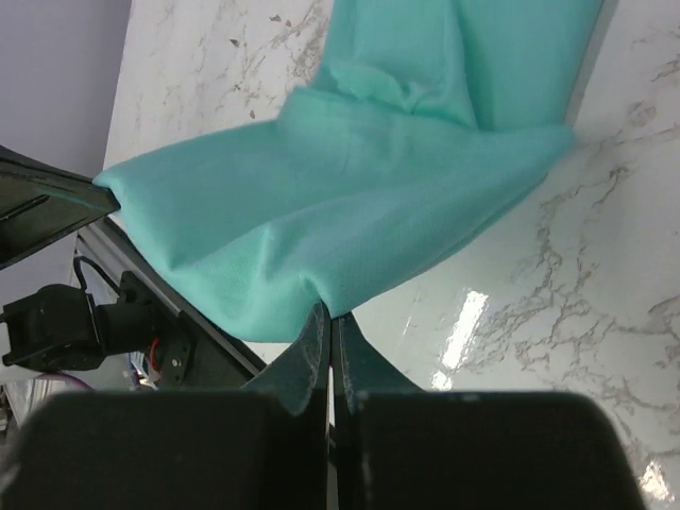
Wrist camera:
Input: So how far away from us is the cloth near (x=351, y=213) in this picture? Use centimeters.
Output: Around 17.8 centimeters.
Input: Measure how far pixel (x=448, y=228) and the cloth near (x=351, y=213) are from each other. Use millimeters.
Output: Around 42 millimeters.
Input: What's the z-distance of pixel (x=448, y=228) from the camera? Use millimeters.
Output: Around 175 millimeters.
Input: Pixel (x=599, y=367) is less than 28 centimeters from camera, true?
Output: Yes.
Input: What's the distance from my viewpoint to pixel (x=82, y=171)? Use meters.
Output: Around 0.690 meters.
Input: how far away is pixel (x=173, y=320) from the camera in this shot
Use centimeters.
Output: Around 49.7 centimeters.
